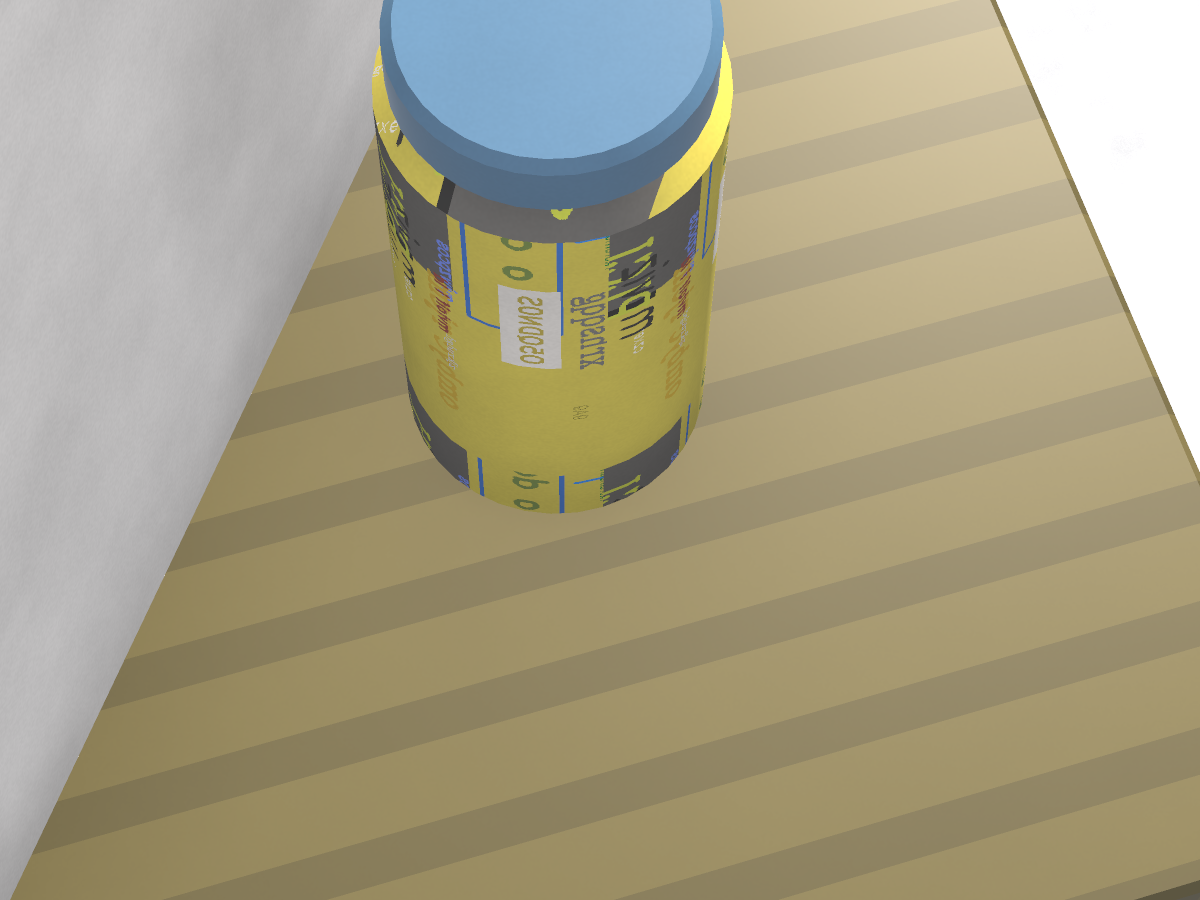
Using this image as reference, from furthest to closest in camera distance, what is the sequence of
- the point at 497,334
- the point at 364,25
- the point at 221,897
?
the point at 364,25
the point at 221,897
the point at 497,334

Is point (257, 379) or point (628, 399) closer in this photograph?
point (628, 399)

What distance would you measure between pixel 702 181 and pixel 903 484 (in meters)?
0.127

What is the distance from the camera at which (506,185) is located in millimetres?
445

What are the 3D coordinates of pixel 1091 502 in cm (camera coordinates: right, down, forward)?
(10.3, 1.1, 56.8)

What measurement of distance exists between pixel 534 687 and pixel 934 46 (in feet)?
0.582

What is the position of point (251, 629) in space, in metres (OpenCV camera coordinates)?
(-0.071, 0.037, 0.554)

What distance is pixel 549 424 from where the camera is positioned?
0.520 meters

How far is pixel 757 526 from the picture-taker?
22.24 inches

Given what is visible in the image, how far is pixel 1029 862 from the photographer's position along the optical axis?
0.536 metres

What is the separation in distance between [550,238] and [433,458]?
125mm

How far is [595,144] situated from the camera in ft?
1.444

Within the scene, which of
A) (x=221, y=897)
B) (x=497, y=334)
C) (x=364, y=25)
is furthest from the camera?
(x=364, y=25)

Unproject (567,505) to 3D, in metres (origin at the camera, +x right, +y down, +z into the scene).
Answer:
(-0.007, 0.011, 0.556)

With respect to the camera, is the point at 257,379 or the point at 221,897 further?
the point at 257,379

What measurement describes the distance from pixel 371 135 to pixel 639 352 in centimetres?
12.6

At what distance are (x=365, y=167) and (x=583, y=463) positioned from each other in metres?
0.102

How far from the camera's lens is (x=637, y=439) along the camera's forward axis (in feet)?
1.763

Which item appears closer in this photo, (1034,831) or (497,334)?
(497,334)

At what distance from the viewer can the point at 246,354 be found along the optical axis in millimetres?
563

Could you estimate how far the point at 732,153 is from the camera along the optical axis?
602 mm

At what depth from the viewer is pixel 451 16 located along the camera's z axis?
45.0 centimetres

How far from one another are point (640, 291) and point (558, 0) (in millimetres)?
56
